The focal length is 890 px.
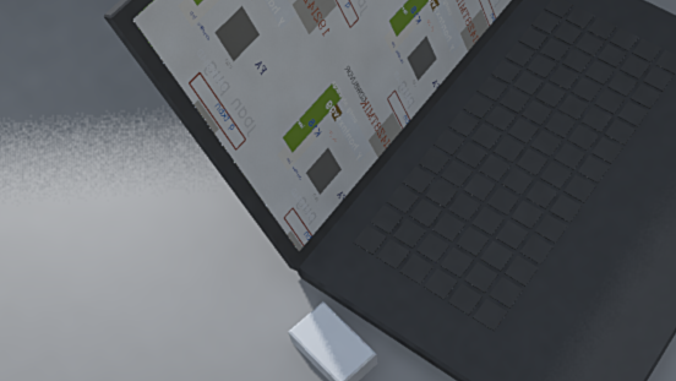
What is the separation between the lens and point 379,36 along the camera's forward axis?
23.51 inches

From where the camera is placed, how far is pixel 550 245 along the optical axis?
0.584 m

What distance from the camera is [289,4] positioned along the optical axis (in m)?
0.541

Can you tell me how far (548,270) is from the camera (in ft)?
1.891

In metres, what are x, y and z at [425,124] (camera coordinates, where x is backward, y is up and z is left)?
(-0.643, 0.047, -0.063)

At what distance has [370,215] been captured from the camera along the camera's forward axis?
0.608 meters

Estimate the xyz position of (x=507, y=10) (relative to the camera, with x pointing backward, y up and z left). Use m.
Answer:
(-0.686, 0.138, -0.130)

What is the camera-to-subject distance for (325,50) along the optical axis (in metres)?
0.568

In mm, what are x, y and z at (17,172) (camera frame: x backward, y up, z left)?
(-663, 13, 230)

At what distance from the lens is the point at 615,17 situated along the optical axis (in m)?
0.681

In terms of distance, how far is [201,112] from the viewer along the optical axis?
51.4 cm

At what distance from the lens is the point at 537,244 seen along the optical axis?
0.586 meters
